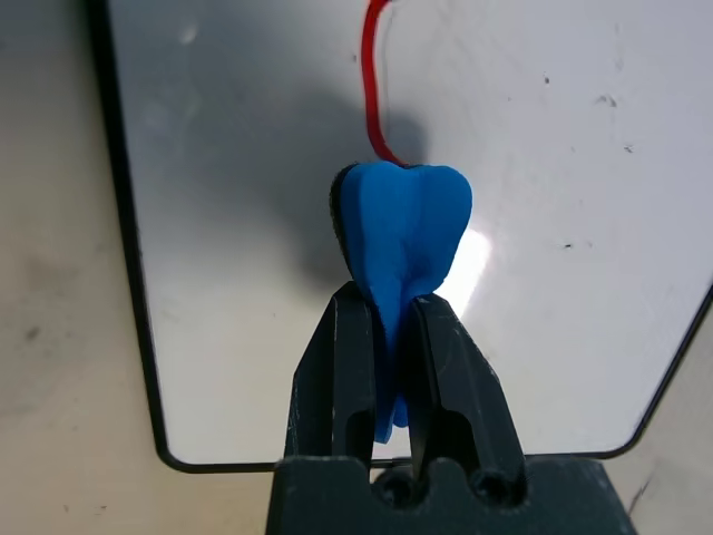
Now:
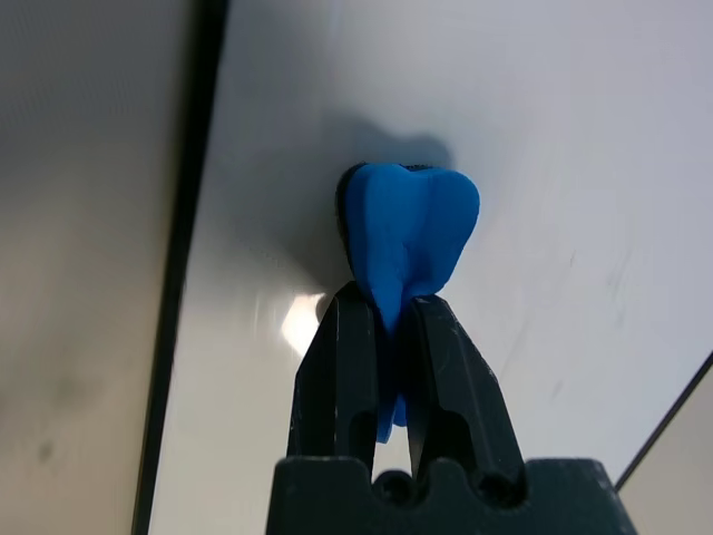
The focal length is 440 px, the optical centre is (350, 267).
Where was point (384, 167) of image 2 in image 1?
moved
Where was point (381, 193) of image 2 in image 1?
moved
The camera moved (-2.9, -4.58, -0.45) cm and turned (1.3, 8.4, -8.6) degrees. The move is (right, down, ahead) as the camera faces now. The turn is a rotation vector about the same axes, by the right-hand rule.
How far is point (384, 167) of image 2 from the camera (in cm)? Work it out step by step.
In image 1: it moved, so can't triangulate
Depth by eye ≈ 10.3 cm
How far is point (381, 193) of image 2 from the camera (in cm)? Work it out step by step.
In image 1: it moved, so can't triangulate
Depth by eye ≈ 10.4 cm
